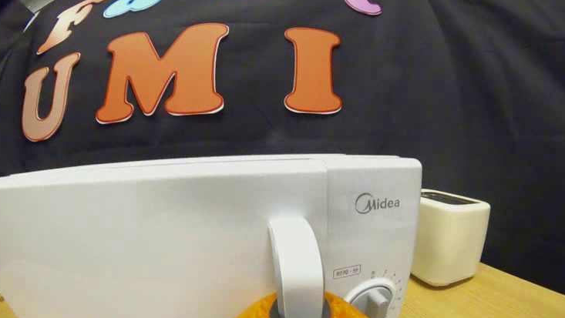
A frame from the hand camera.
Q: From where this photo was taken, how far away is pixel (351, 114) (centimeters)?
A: 63.9 centimeters
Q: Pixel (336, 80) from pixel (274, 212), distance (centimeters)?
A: 60.3 centimeters
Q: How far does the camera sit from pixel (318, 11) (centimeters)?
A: 62.9 centimeters
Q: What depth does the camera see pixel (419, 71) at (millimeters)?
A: 674 millimeters
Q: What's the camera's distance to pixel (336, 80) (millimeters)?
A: 636 millimeters
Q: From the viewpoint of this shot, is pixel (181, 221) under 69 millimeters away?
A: no
